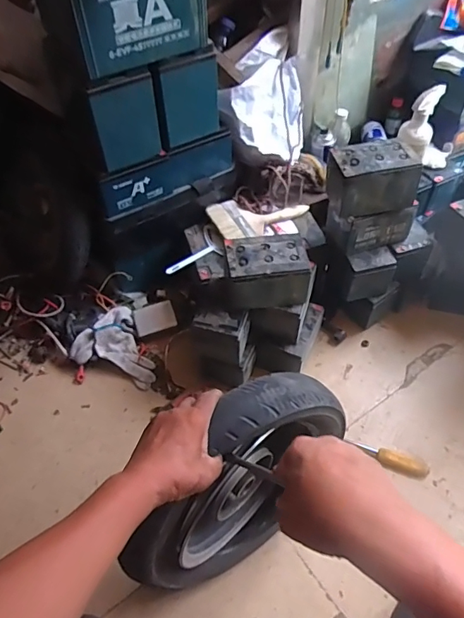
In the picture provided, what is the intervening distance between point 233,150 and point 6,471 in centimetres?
78.4

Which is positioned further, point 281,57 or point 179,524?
point 281,57

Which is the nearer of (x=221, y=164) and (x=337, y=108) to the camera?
(x=221, y=164)

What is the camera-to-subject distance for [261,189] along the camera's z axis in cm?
107.7

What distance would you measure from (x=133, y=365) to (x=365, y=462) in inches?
28.14

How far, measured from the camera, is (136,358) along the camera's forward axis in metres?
1.014

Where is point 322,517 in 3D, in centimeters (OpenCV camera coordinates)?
(6.6, 15.2, 33.5)

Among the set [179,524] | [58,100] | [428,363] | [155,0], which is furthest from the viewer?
[428,363]

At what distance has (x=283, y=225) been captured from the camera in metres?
1.046

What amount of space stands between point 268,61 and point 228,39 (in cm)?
10.1

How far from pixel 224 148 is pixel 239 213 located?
14.5cm

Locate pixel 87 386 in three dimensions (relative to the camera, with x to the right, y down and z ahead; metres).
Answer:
(-0.311, 0.167, 0.992)

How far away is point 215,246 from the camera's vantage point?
1014mm

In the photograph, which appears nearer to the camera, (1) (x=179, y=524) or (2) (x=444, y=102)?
(1) (x=179, y=524)

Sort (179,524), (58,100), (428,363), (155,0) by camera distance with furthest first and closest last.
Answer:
(428,363) > (58,100) > (155,0) > (179,524)

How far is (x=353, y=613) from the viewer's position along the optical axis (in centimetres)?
73.9

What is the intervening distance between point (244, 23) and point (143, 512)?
970mm

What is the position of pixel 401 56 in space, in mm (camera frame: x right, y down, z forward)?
(408, -608, 1109)

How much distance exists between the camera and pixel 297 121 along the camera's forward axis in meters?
1.037

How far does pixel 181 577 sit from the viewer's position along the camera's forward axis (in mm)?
670

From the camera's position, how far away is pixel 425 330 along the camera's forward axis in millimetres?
1072

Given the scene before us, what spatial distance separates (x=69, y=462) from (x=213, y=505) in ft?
1.257

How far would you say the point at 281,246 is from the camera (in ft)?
2.775
